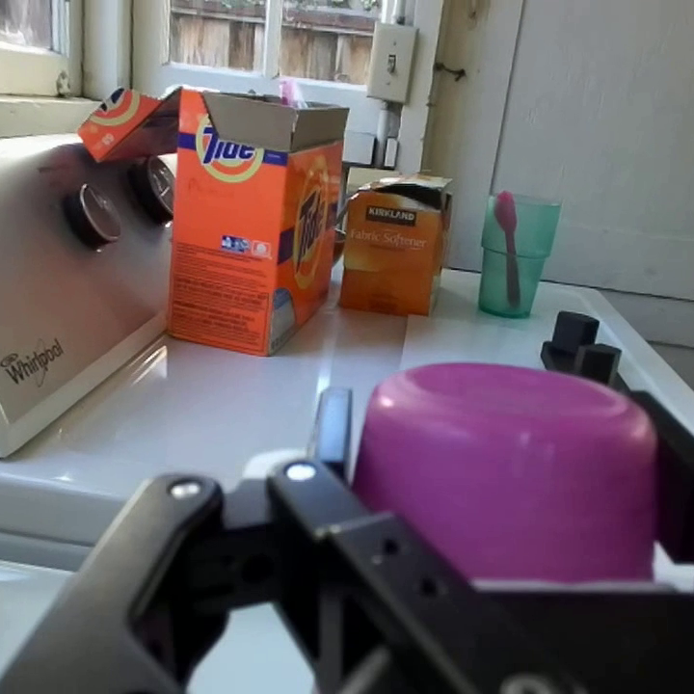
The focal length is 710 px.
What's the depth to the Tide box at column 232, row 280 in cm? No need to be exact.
62 cm.
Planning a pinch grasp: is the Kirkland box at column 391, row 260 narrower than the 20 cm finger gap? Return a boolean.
True
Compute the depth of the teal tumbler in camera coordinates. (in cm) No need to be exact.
83 cm.
